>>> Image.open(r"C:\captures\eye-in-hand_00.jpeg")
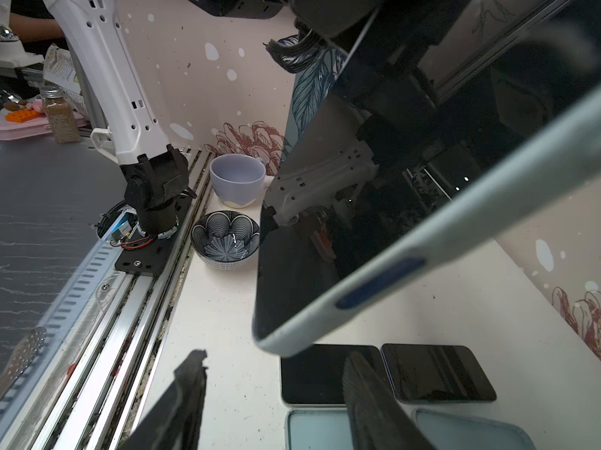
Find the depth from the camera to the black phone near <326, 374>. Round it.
The camera is 34 centimetres from the black phone near <326, 374>.

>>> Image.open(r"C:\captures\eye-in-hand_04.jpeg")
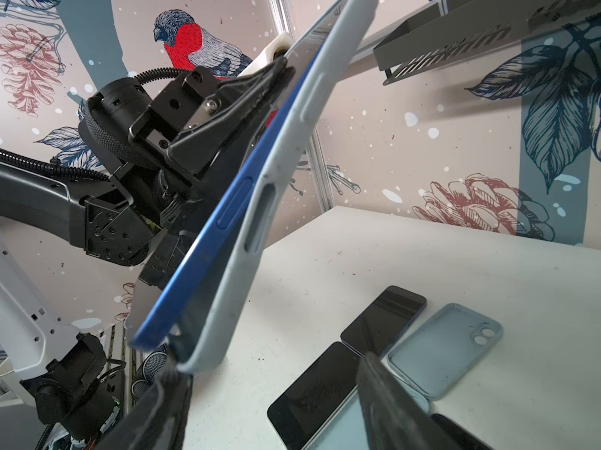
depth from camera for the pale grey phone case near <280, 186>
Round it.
That's 8 centimetres.

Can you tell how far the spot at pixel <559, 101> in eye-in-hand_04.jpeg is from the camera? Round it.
Roughly 44 centimetres.

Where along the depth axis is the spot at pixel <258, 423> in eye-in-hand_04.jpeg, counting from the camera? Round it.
It's roughly 34 centimetres from the lens.

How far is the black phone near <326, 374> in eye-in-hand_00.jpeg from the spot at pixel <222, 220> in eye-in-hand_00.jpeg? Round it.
Estimated: 28 centimetres.

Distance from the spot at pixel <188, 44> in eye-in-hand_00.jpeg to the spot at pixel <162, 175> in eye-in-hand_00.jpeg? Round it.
Just about 36 centimetres.

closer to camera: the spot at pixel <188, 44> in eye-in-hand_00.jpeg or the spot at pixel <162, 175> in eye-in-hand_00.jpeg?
Looks like the spot at pixel <162, 175> in eye-in-hand_00.jpeg.

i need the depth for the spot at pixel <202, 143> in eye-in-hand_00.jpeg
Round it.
The depth is 68 centimetres.

